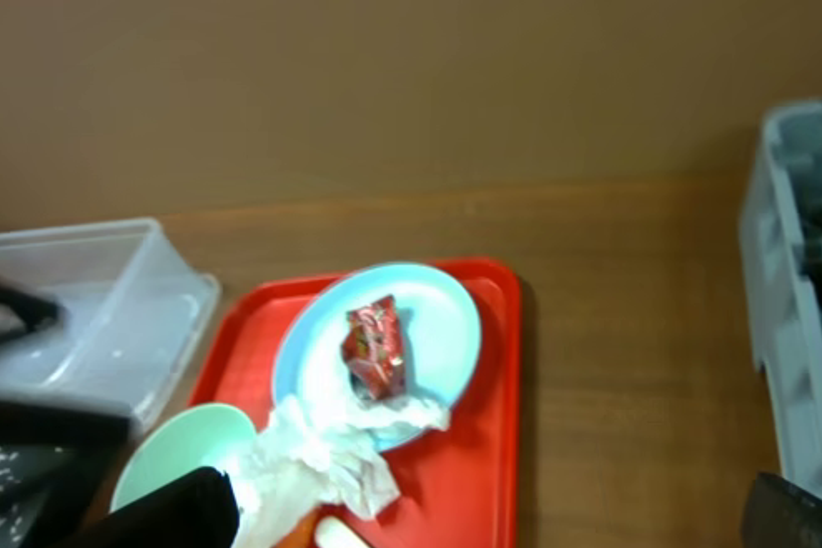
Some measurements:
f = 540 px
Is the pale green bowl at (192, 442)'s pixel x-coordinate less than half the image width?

yes

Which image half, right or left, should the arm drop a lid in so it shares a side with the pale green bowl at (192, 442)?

left

